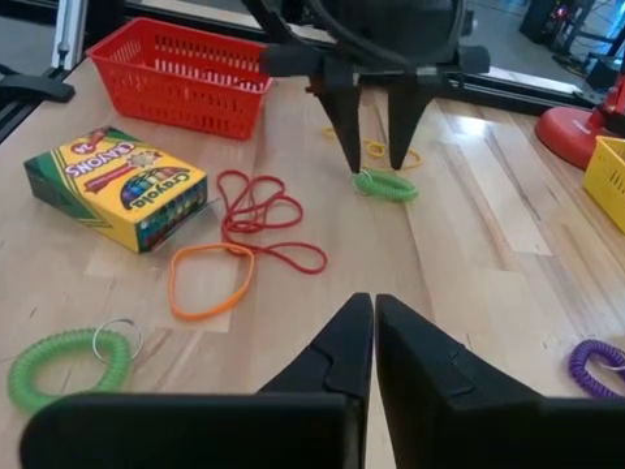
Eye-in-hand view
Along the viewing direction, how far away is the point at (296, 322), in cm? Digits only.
26.8
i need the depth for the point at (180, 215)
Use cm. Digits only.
30.9
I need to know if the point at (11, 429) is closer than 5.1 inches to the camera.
No.
